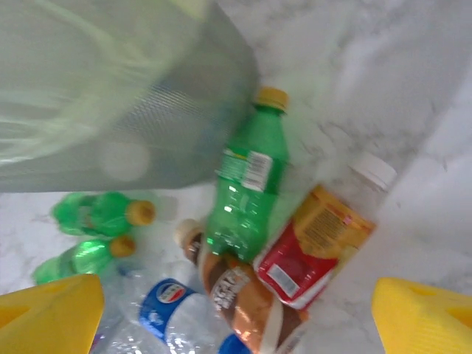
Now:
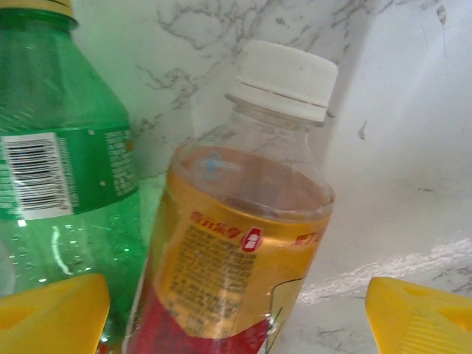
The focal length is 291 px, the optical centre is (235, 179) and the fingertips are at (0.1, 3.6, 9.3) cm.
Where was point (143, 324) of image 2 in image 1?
[280, 246]
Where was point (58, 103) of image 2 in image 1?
[272, 145]
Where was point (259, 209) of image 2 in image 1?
[353, 210]
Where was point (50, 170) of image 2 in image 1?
[262, 170]
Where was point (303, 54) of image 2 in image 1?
[384, 164]
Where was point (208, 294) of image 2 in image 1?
[320, 236]
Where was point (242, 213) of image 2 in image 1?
[347, 208]
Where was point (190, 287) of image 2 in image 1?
[313, 232]
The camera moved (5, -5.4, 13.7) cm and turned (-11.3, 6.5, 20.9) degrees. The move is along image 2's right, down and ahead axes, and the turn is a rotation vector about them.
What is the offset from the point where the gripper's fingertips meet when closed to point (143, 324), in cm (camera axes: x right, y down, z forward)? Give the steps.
In image 1: (280, 246)
Lens distortion: small
Corrected for the turn = (280, 246) rotated by (11.3, -6.5, -20.9) degrees = (257, 174)
Disparity in y = 174 - 324 = -150 px
Pixels from centre = 174 - 179 = -5 px
Depth = (focal length × move down - pixels from centre × move ahead) / disparity = (291 × (-5.4) - (-5) × 13.7) / (-150) = (-1571.4 - (-68.5)) / (-150) = -1502.9 / (-150) = 10.0 cm
Right of the camera = (x - centre x) × depth / focal length = (143 - 235) × 10.0 / 291 = -3.2 cm
Down from the camera = (y - centre y) × depth / focal length = (324 - 179) × 10.0 / 291 = 5.0 cm
From the fingertips = (right, down, depth) - fingertips = (-3.2, 5.0, 10.0) - (0.1, 3.6, 9.3) = (-3.3, 1.4, 0.7) cm
Would closing now pinch that exact spot? maybe
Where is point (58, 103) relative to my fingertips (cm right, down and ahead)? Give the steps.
In image 1: (272, 145)
Lens distortion: small
Corrected for the turn = (272, 145) rotated by (11.3, -6.5, -20.9) degrees = (215, 81)
Disparity in x = 215 - 58 = 157 px
Pixels from centre = 215 - 235 = -20 px
Depth = (focal length × move right - pixels from centre × move ahead) / disparity = (291 × 5 - (-20) × 13.7) / 157 = (1455 - (-274)) / 157 = 1729 / 157 = 11.0 cm
Right of the camera = (x - centre x) × depth / focal length = (58 - 235) × 11.0 / 291 = -6.7 cm
Down from the camera = (y - centre y) × depth / focal length = (103 - 179) × 11.0 / 291 = -2.9 cm
From the fingertips = (right, down, depth) - fingertips = (-6.7, -2.9, 11.0) - (0.1, 3.6, 9.3) = (-6.8, -6.5, 1.7) cm
Would closing now pinch that exact spot? no
